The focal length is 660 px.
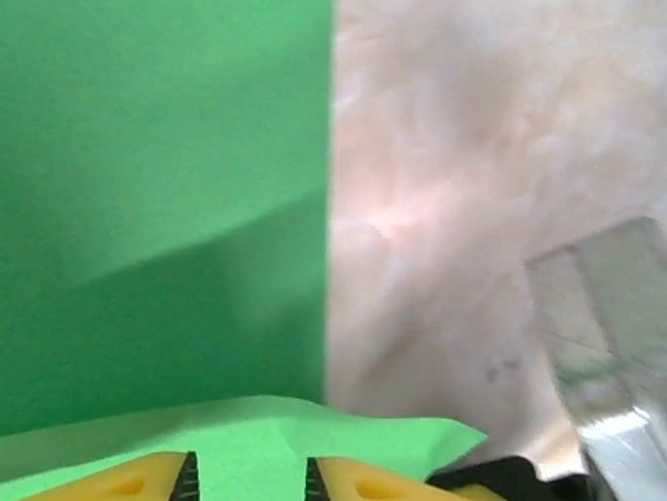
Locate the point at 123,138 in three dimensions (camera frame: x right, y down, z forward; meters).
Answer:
(-0.036, -0.019, 0.110)

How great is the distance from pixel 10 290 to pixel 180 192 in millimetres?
35

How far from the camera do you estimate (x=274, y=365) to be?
0.147 metres

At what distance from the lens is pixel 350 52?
0.137 m

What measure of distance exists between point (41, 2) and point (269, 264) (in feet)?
0.219

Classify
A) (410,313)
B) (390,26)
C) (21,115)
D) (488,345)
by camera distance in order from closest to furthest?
1. (21,115)
2. (390,26)
3. (410,313)
4. (488,345)

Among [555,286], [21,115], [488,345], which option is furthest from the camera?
[488,345]

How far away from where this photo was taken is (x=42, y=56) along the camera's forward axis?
98mm

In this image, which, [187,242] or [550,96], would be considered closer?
[187,242]

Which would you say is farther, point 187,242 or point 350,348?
point 350,348

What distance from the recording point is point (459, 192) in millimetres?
171

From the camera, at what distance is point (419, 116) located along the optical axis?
0.507 feet

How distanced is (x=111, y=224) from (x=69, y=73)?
0.027m

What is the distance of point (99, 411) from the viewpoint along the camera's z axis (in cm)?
12.1

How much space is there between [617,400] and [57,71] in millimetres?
97

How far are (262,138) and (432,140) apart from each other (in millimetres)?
48

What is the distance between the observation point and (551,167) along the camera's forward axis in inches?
7.61

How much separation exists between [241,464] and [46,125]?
8.6 cm

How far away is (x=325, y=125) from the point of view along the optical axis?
13.8 centimetres

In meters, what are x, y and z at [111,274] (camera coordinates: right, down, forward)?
(-0.040, 0.004, 0.116)

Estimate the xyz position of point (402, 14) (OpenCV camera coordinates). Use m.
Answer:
(0.014, -0.050, 0.143)

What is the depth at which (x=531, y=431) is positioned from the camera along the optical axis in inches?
8.91

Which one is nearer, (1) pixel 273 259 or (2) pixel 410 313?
(1) pixel 273 259
